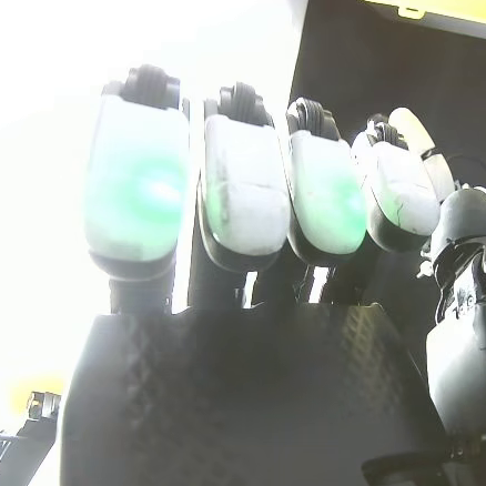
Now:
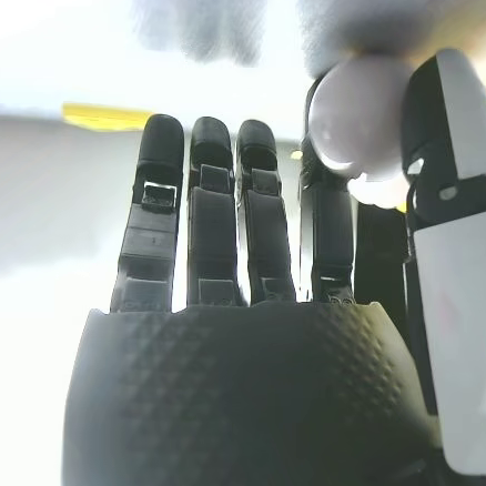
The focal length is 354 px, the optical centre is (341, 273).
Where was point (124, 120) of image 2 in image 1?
out of view
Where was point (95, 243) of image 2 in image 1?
out of view
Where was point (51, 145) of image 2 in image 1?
out of view
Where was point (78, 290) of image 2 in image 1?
out of view
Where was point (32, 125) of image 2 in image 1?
out of view
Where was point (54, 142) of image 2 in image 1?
out of view
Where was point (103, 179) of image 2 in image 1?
out of view
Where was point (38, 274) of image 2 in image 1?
out of view
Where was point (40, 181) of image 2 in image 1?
out of view
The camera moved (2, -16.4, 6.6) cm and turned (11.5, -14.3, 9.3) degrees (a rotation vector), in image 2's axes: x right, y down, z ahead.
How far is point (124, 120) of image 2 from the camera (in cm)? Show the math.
Same point in image 1: out of view, so can't triangulate
Depth by eye ≈ 22.6 cm
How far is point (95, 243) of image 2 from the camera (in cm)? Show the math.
Same point in image 1: out of view, so can't triangulate
Depth by eye ≈ 30.5 cm
